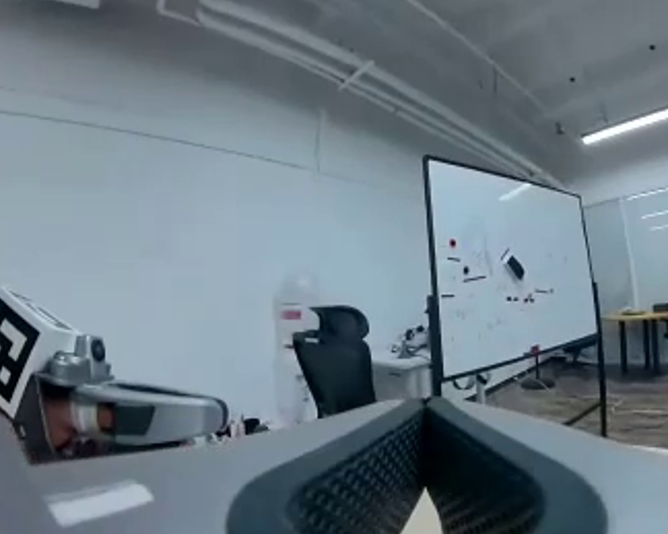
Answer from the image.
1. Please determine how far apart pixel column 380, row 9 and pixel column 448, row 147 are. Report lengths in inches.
Roughly 64.0 in.
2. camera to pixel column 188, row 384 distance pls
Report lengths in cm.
Looks like 176.9 cm.
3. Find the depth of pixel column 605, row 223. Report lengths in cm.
Around 316.3 cm.
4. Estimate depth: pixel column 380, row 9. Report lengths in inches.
That's 87.7 in.
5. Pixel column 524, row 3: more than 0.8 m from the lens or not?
Yes.
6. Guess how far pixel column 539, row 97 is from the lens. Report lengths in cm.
It's about 312.0 cm away.
